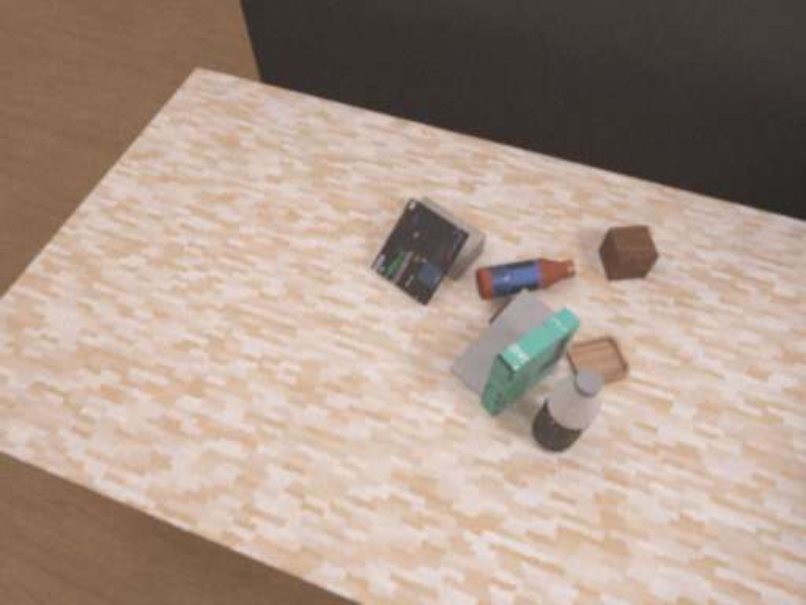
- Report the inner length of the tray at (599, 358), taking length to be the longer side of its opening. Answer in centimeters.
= 6.8
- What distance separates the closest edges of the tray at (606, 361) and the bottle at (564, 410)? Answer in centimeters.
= 5.9
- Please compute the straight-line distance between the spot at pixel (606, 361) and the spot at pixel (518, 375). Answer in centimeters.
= 20.9
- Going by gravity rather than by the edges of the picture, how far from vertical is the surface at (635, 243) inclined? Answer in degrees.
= 90
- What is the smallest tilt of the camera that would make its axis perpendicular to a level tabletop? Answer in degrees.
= 31
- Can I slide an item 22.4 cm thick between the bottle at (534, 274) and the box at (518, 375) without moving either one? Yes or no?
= No
